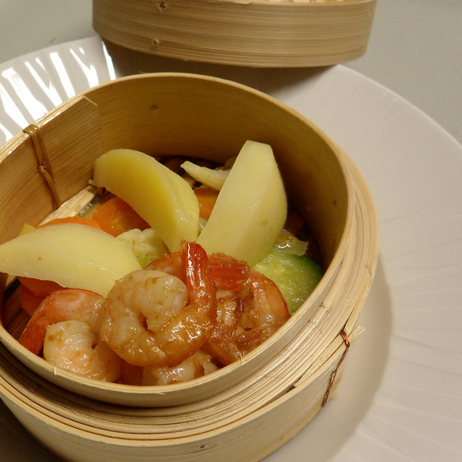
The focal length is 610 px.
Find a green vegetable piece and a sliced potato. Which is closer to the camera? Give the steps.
Green vegetable piece: at (290, 276), depth ≈ 24.3 cm
Sliced potato: at (65, 257), depth ≈ 21.2 cm
Compare the depths: 21.2 < 24.3
Closer: sliced potato
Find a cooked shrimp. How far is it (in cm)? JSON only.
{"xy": [237, 305], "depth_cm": 20.1}
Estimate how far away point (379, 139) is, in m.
0.284
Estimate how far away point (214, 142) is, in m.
0.291
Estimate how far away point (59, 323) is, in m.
0.199
